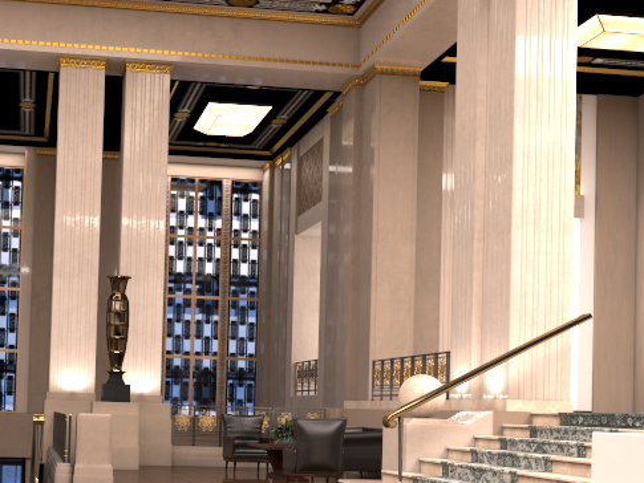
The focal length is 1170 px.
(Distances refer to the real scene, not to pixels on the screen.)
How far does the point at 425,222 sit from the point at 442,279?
3.19ft

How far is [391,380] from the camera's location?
17041 mm

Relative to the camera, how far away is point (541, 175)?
42.7 ft

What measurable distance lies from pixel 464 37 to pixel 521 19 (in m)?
1.53

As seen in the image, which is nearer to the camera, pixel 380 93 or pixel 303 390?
pixel 380 93

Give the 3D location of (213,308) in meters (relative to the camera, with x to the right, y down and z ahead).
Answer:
(-2.41, 1.48, 25.86)

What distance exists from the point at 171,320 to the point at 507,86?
1386 cm

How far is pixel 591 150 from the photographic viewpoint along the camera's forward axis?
20.4 m

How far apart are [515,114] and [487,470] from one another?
4280 millimetres

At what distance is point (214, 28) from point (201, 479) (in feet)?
25.3

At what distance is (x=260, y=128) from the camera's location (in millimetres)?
23596

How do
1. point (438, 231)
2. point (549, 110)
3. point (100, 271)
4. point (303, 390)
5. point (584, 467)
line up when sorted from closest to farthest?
point (584, 467) < point (549, 110) < point (438, 231) < point (303, 390) < point (100, 271)

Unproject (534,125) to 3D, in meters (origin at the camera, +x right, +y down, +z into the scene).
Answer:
(2.25, -1.22, 13.06)

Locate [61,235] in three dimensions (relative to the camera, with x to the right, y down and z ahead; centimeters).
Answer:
(-404, -11, 1799)

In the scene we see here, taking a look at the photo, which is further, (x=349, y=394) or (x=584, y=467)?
(x=349, y=394)

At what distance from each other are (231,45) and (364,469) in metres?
7.50

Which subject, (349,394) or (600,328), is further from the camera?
(600,328)

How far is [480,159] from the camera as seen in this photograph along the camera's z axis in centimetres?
1400

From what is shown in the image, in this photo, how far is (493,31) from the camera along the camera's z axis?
13.8 meters

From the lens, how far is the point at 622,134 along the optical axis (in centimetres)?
2056

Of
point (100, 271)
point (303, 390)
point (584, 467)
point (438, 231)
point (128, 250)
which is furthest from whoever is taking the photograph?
point (100, 271)

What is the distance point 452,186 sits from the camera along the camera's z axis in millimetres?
19728

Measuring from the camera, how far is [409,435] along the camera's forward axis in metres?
12.2
